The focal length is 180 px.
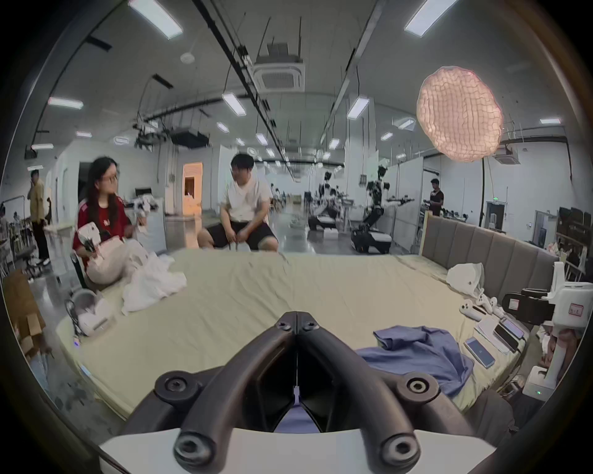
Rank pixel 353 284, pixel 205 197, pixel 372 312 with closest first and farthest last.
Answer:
pixel 372 312, pixel 353 284, pixel 205 197

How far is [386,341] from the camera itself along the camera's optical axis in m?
0.425

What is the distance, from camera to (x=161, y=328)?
1.296 ft

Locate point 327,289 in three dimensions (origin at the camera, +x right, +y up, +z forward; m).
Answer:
(0.136, -0.233, 0.753)

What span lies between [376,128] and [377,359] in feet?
25.941

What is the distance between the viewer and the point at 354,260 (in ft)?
3.741

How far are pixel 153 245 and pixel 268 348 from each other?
282.6 centimetres

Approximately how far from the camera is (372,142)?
5358mm

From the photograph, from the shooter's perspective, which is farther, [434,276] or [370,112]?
[370,112]

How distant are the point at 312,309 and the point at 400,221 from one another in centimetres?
334.9

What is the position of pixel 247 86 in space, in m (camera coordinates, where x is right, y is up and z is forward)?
(-1.154, 3.563, 3.005)

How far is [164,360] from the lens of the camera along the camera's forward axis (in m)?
0.292

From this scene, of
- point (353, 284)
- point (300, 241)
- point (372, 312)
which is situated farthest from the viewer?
point (300, 241)

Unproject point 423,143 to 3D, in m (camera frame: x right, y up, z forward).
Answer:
(5.861, 4.378, 5.954)

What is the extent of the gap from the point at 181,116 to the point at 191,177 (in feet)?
8.719

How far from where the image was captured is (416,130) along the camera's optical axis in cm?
559.7

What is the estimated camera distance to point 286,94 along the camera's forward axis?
5.097 meters

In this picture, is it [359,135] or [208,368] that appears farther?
[359,135]

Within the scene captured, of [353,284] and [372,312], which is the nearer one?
[372,312]

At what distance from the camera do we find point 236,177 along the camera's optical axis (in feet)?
4.533

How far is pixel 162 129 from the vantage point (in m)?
4.500

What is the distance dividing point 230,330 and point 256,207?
115.4cm

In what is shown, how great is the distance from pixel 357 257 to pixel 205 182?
708.4 centimetres
